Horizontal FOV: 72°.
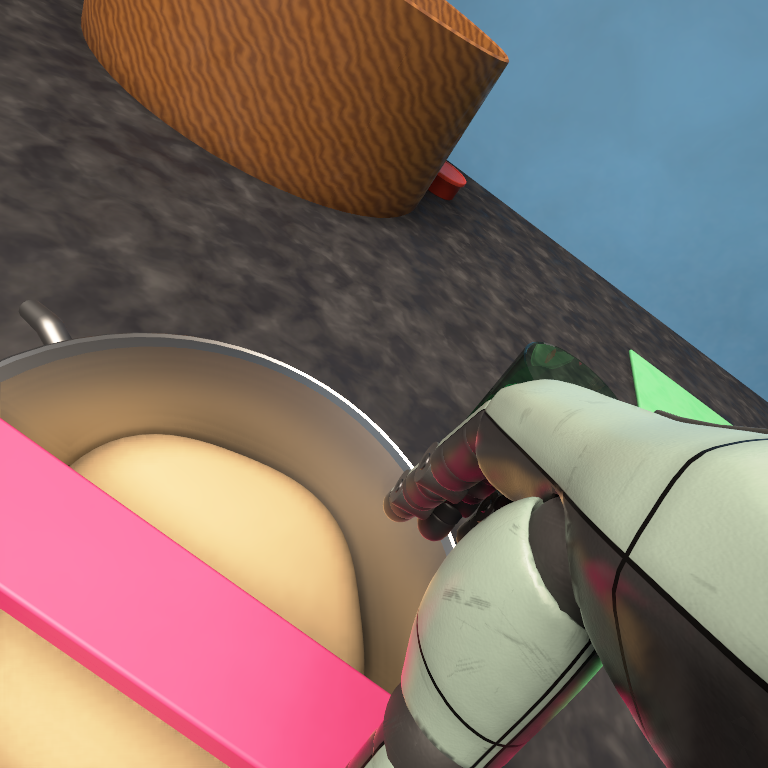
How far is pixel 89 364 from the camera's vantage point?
0.312 meters

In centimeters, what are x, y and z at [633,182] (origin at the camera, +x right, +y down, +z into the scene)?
(82.6, -66.7, 173.4)

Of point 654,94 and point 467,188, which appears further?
point 654,94

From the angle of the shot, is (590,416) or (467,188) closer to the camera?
(590,416)

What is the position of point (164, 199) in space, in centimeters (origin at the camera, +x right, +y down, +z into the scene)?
(-26.8, -22.5, 63.8)

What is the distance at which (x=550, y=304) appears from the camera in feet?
3.648

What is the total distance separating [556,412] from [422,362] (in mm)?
593

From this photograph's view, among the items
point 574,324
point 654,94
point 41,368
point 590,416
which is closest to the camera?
point 590,416

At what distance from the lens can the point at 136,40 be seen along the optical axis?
28.71 inches

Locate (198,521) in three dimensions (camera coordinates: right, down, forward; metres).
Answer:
(-0.109, 0.081, 0.306)

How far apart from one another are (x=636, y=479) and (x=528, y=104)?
1940 millimetres

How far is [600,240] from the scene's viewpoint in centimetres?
185.3

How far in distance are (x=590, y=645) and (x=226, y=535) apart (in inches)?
10.47

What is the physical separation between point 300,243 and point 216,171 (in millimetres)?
163

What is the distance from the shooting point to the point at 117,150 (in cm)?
65.6

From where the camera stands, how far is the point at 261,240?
2.264ft

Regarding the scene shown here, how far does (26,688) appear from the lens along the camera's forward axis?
8.84 inches

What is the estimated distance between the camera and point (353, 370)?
1.990 ft

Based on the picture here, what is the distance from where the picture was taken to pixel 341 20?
2.192 feet

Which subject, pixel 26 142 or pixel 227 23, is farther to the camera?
pixel 227 23

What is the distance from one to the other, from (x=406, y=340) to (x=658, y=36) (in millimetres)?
1477

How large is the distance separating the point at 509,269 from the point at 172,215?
2.377ft

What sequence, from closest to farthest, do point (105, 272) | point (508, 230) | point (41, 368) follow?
point (41, 368)
point (105, 272)
point (508, 230)
